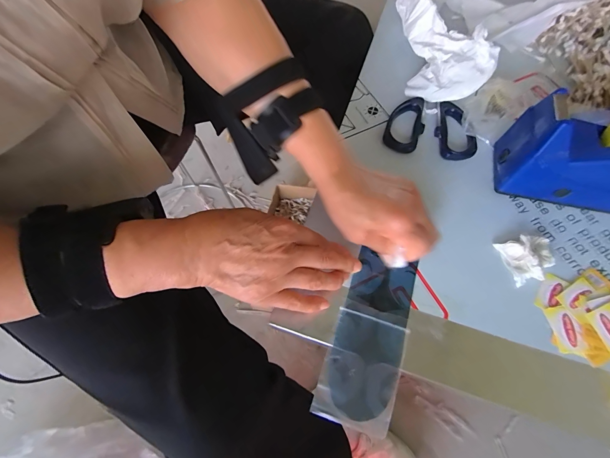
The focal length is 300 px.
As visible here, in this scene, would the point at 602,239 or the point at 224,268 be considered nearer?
the point at 224,268

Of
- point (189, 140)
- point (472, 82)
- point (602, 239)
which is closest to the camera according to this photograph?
point (602, 239)

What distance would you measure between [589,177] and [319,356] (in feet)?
1.956

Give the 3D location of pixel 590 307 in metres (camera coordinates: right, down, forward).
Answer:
(0.267, 0.073, 0.283)

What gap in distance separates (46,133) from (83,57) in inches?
3.49

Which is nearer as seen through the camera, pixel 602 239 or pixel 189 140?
pixel 602 239

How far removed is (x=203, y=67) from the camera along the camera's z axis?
0.898ft

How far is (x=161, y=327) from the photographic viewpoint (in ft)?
0.885

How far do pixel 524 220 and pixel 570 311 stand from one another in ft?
0.324

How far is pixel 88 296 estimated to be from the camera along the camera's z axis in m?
0.216

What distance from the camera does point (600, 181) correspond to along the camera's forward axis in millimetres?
292

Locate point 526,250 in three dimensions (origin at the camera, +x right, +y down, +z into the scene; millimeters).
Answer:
(221, 22, 301)

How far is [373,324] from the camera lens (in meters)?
0.286

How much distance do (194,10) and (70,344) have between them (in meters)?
0.301

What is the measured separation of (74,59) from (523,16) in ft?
1.799

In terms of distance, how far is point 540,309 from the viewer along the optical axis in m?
0.288

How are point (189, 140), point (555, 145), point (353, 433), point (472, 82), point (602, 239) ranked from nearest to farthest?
1. point (555, 145)
2. point (602, 239)
3. point (472, 82)
4. point (189, 140)
5. point (353, 433)

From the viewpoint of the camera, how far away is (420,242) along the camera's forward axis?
0.894 feet

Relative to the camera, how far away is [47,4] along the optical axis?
0.503 feet

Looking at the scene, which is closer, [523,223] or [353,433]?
[523,223]

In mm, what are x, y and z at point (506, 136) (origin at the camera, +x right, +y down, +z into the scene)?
(225, -103, 336)

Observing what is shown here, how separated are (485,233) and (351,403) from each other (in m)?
0.219

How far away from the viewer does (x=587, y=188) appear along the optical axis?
30.2 centimetres
